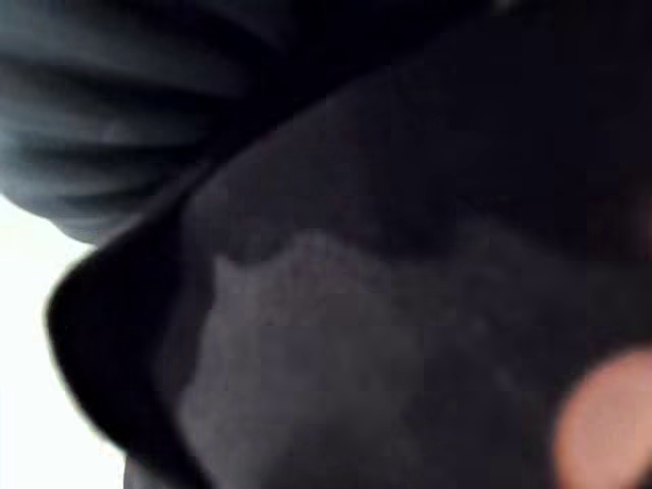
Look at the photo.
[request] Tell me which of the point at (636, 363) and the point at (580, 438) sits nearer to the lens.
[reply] the point at (580, 438)
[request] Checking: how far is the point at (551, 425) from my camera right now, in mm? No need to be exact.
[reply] 107 mm
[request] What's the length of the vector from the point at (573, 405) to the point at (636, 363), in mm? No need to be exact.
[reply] 45 mm
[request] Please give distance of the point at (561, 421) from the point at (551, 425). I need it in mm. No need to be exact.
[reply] 36 mm
